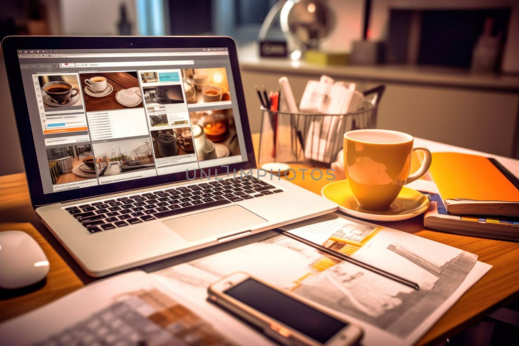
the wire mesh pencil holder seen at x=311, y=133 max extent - 19 centimeters.
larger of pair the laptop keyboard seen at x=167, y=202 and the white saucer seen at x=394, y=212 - The laptop keyboard.
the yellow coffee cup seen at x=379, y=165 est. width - 9 centimeters.
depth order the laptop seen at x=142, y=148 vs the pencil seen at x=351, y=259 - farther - The laptop.
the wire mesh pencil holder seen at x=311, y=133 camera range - 93 centimeters.
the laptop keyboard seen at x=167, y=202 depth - 72 centimeters.
